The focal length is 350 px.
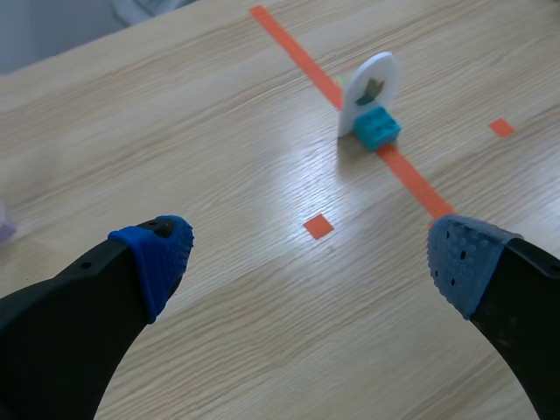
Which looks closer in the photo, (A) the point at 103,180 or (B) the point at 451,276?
(B) the point at 451,276

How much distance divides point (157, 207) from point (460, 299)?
0.939 feet

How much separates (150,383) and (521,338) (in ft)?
0.828

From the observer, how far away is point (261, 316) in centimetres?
27.3

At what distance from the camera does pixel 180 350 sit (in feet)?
0.870

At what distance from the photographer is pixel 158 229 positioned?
0.104m

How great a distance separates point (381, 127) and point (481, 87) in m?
0.145

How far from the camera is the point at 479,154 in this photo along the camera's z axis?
0.332 meters

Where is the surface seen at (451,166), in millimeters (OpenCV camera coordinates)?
(162, -49, 327)

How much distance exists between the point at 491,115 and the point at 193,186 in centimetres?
31.4

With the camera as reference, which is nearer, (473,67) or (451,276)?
(451,276)

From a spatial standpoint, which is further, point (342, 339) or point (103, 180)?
point (103, 180)

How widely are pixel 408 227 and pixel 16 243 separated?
361 millimetres

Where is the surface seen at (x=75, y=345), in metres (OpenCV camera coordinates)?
(-0.045, 0.028, 0.074)

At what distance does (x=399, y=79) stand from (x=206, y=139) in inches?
8.88

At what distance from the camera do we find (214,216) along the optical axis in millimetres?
318

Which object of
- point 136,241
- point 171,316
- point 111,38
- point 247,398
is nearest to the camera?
point 136,241

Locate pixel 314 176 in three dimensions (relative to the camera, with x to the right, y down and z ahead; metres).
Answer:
(0.030, -0.040, 0.332)

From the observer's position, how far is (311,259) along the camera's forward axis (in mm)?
293

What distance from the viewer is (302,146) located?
1.148 feet

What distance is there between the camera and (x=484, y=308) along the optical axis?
0.306 ft

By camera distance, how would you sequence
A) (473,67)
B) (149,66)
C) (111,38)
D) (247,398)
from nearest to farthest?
(247,398) → (473,67) → (149,66) → (111,38)

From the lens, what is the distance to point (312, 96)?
1.250ft
